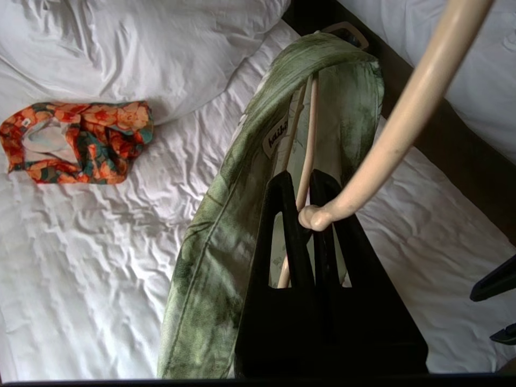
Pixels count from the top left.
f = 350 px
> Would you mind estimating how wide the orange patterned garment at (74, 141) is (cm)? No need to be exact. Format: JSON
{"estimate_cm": 23}
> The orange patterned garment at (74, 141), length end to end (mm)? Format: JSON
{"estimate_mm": 447}
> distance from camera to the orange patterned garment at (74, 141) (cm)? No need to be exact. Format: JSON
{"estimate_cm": 93}
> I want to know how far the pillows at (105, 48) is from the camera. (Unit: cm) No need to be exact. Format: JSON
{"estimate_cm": 94}
